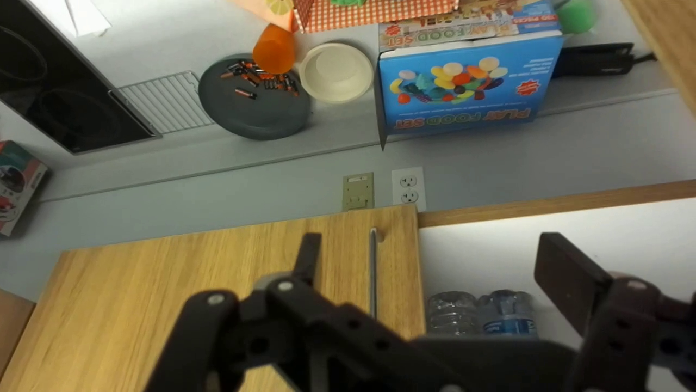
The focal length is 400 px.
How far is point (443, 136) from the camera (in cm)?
86.5
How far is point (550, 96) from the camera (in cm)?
82.4
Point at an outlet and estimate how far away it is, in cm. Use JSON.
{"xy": [406, 177], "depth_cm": 84.0}
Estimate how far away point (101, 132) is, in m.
1.077
